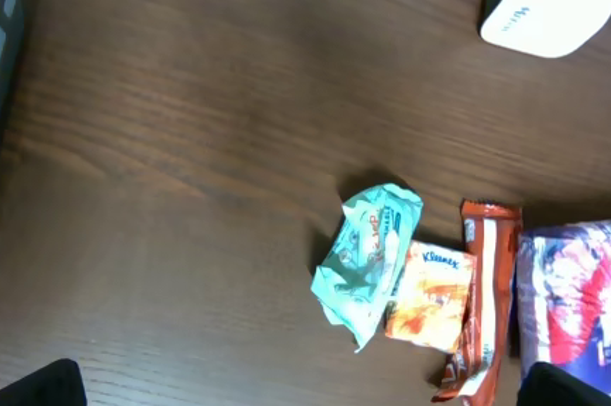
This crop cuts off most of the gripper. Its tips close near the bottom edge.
The white barcode scanner sits 371 mm from the gripper's fingertips.
In the left-right direction, the teal packet seen at (356, 275) is displaced from the claw by 40 mm to the right.
To line the gripper up with the orange packet seen at (490, 219), it needs to move 151 mm to the right.
Only counting the approach direction, the orange packet seen at (490, 219) is forward of the fingertip plane by 255 mm.
